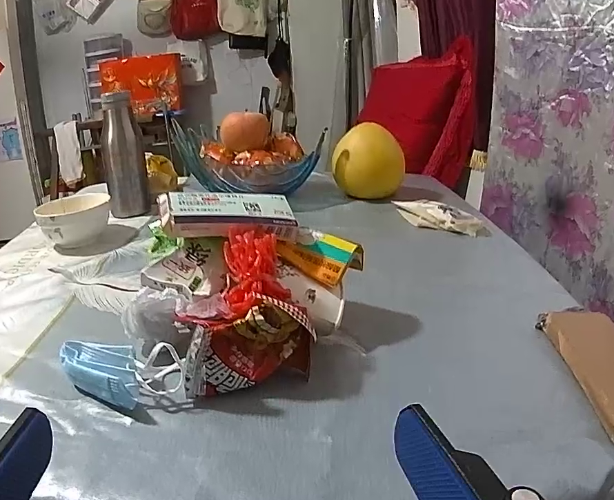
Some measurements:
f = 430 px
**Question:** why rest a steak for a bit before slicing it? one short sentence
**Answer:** Resting helps the meat hold onto its juices when you cut it.

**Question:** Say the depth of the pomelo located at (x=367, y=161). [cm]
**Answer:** Roughly 69.5 cm from the viewpoint.

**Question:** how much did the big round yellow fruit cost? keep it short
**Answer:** Can't tell from the photo

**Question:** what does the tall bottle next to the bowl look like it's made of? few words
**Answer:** Metal, probably stainless steel

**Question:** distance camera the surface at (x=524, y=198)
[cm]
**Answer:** Looks like 72.0 cm.

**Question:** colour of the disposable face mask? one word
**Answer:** Blue

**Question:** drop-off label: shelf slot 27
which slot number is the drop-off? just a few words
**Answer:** Shelf slot 27

